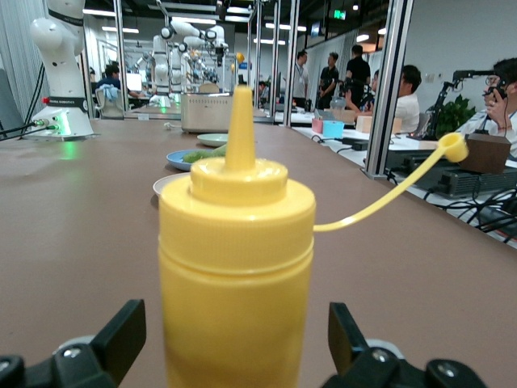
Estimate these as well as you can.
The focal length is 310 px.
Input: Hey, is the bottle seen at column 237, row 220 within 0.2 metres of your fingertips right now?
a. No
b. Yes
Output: b.
